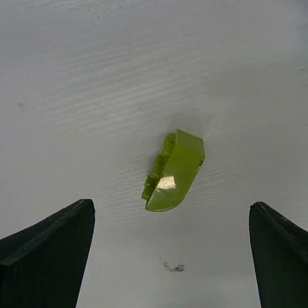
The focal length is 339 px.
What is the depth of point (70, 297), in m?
0.121
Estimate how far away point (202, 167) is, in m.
0.232
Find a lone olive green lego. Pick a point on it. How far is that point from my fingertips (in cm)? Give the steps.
Where the fingertips would meet: at (169, 208), depth ~ 14.9 cm
Lone olive green lego: at (173, 171), depth ~ 19.8 cm
Forward = object depth - fingertip depth = 19.8 - 14.9 = 4.9 cm
Right of the fingertips ~ 0.1 cm
Down from the fingertips ~ -1.6 cm
Total distance = sqrt(forward**2 + right**2 + down**2) = sqrt(4.9**2 + 0.1**2 + (-1.6)**2) = 5.2 cm
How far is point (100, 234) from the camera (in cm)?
25.5
